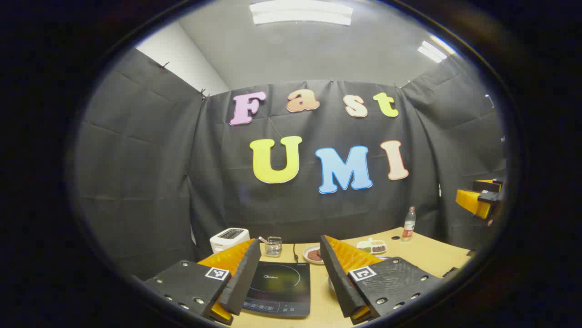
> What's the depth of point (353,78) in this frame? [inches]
roughly 78.1 in
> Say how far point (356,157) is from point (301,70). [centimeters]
roughly 211.7 cm
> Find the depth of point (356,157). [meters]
roughly 0.934 m
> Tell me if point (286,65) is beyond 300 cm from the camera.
no
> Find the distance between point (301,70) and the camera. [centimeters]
roughly 199.4 cm
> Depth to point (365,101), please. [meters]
roughly 1.017 m
